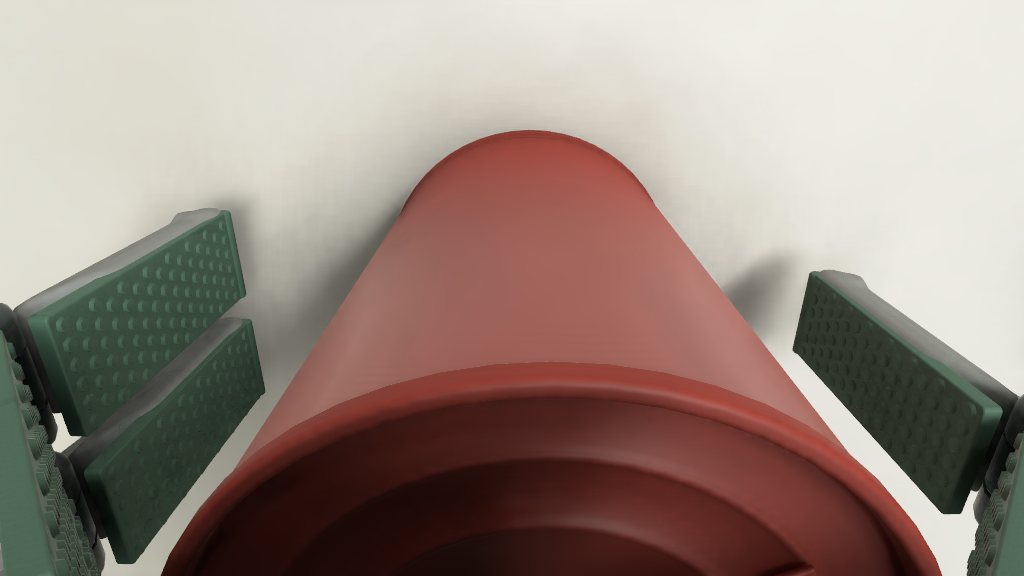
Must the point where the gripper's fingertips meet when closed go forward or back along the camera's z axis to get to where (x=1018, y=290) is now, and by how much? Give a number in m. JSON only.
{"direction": "forward", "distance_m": 0.022}

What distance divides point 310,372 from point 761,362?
5.5cm

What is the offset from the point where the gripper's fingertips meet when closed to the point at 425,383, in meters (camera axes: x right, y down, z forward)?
(-0.011, 0.002, -0.123)

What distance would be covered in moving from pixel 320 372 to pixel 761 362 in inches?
2.06

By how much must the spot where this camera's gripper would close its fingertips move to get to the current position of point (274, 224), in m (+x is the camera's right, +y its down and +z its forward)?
(-0.081, -0.027, 0.016)

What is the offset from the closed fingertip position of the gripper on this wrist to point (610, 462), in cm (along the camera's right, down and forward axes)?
(0.6, 1.1, -11.8)

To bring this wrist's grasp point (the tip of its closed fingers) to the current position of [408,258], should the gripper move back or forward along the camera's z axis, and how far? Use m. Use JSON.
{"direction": "back", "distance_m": 0.082}

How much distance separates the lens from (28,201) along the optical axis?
0.189 metres

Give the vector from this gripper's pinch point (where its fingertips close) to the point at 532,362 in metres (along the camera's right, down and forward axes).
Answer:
(-0.002, 0.001, -0.123)

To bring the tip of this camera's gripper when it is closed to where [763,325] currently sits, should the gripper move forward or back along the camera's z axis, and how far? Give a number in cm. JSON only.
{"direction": "forward", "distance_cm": 2.8}

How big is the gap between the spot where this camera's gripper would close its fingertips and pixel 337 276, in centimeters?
6.7

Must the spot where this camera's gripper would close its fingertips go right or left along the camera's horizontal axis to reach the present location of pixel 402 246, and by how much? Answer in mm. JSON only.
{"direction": "left", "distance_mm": 23}

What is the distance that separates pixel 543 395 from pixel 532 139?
0.127 meters

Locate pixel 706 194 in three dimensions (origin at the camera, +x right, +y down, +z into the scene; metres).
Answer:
(0.062, -0.030, 0.186)

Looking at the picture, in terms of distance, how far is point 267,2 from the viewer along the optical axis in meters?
0.165

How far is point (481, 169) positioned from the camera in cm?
13.8

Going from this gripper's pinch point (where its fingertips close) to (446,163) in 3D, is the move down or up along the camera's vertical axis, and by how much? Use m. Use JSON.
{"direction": "up", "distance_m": 0.043}

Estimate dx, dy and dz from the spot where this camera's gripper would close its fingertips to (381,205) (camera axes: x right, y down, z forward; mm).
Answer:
(-45, -33, 13)

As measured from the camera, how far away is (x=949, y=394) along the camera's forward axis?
0.382ft

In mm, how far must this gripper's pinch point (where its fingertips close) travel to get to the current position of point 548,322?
114
